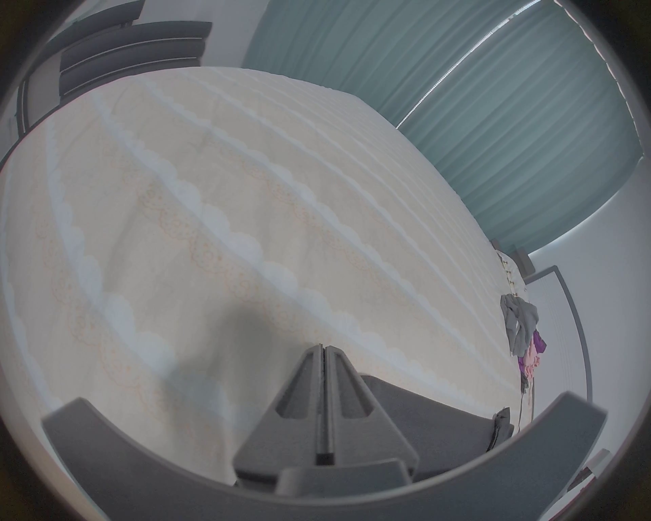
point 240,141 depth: 14 centimetres.
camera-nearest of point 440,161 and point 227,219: Point 227,219.
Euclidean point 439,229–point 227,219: 38 centimetres.
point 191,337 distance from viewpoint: 7 centimetres.
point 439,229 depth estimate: 33 centimetres.
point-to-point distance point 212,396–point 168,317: 4 centimetres.
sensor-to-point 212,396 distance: 6 centimetres.
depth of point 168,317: 7 centimetres.
